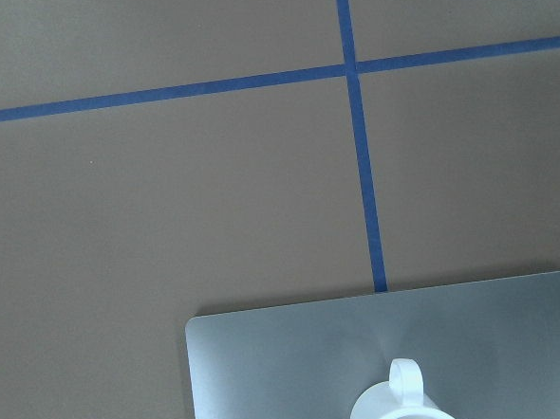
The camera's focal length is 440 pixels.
What is the depth value of the point at (x=82, y=58)?
367 millimeters
depth from camera for the point at (x=11, y=21)
371 millimeters
What depth does the camera see the point at (x=56, y=323) at?
355 millimeters
Report the point-to-point distance between the point at (x=82, y=58) and the point at (x=160, y=203).
140 millimeters
Tell me how far into the scene the point at (x=321, y=34) sits, measured from the camera.
361 millimeters
